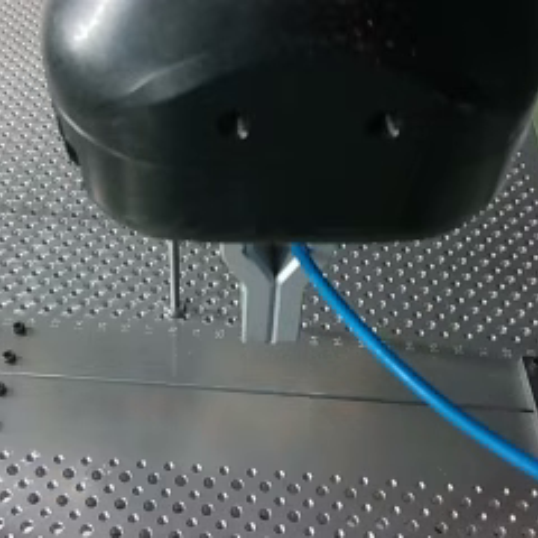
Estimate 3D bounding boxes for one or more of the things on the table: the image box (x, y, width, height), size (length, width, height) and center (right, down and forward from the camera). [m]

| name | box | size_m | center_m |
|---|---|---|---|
| metal post | [168, 240, 16, 78] | [0.020, 0.009, 0.066] | [-0.077, 0.012, 0.563] |

